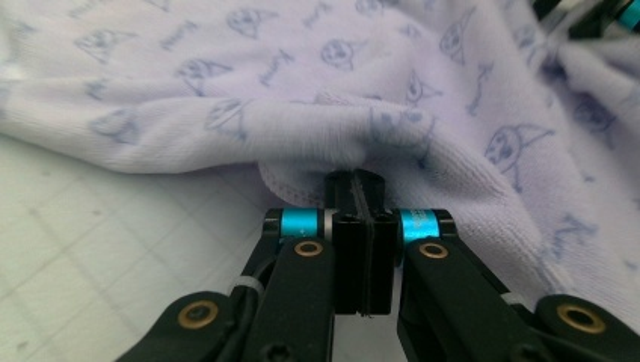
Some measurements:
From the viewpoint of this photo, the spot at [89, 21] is 18.7 centimeters away.
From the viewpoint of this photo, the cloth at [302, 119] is 10.1 centimeters away.
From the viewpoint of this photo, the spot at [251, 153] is 10.5 centimeters away.
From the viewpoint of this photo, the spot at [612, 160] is 15.6 centimeters away.
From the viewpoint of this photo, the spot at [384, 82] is 16.5 centimeters away.
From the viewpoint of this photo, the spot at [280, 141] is 10.1 centimeters away.
